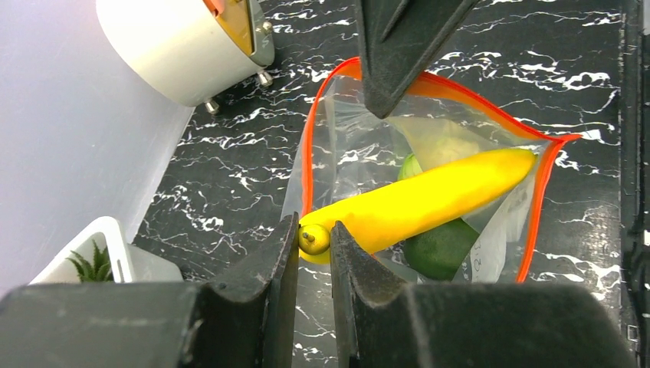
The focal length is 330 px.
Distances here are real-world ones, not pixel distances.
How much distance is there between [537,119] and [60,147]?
69.5 cm

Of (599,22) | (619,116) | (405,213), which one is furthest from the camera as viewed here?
(599,22)

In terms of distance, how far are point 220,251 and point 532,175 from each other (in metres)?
0.44

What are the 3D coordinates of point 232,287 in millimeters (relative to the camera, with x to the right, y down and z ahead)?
(-20, 23, 75)

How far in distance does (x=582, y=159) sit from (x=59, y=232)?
0.75 meters

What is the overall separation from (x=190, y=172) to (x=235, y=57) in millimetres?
233

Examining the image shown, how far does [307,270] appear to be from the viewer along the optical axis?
44.4 centimetres

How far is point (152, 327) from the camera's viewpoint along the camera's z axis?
0.03m

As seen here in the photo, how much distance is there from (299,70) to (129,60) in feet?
0.92

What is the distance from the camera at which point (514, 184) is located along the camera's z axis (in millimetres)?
204

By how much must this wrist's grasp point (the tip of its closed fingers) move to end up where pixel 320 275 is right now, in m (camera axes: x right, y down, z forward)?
(0.004, 0.097, 0.283)

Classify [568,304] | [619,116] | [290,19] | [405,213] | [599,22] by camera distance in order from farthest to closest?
[290,19] → [599,22] → [619,116] → [405,213] → [568,304]

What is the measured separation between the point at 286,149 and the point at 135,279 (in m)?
0.29

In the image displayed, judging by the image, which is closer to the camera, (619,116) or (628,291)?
(628,291)

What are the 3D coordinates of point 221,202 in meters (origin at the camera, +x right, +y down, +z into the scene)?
(-0.164, 0.026, 0.561)

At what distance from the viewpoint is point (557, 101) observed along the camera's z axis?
1.302ft

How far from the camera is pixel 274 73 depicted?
645mm

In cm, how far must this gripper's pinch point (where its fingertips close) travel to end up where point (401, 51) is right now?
9.0

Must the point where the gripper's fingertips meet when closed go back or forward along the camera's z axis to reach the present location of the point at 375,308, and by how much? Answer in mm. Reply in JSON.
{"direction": "back", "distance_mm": 108}

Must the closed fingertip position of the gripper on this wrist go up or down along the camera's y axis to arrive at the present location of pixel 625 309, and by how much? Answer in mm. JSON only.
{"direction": "down", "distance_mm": 92}

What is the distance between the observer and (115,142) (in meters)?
0.60

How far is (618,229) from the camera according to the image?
32.2 cm

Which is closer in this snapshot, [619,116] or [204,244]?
[619,116]

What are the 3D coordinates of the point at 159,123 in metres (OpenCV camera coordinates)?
(-0.326, -0.130, 0.671)

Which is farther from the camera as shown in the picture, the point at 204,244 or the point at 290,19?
the point at 290,19

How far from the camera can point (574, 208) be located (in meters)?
0.34

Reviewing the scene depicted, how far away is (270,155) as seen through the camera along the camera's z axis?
0.56 meters
